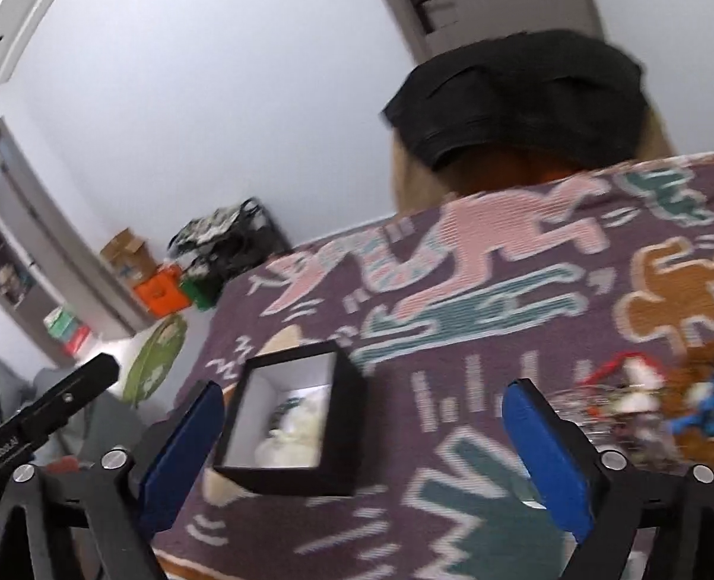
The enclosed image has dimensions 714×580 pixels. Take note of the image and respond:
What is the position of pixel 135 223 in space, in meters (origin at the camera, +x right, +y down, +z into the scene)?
(-1.501, -0.442, 2.125)

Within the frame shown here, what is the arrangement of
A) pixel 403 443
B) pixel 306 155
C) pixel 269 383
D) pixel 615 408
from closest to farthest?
pixel 615 408, pixel 403 443, pixel 269 383, pixel 306 155

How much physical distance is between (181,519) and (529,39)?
0.86 meters

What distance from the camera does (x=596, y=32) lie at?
1.03 meters

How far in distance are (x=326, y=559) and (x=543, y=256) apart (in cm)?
33.7

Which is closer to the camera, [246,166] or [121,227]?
[246,166]

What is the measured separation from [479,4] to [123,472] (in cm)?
166.6

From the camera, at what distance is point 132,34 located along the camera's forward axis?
125.8 cm

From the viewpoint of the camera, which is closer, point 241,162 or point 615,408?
point 615,408

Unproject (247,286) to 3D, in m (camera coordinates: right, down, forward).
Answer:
(-0.166, -0.005, 0.541)

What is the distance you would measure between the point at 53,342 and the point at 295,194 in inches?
112.15

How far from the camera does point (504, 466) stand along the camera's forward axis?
0.708 feet

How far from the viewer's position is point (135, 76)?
56.16 inches

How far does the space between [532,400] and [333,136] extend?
1699 mm

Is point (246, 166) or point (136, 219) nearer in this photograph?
point (246, 166)

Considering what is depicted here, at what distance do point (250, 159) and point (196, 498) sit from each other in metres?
1.72

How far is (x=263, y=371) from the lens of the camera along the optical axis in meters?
0.34

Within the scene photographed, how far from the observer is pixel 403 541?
20.6 cm

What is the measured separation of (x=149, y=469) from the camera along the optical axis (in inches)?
2.73

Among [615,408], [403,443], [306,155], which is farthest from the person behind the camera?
[306,155]

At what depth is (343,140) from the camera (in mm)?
1619

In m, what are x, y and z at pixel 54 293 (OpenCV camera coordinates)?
(-3.027, 0.053, 2.730)

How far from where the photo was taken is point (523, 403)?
98mm
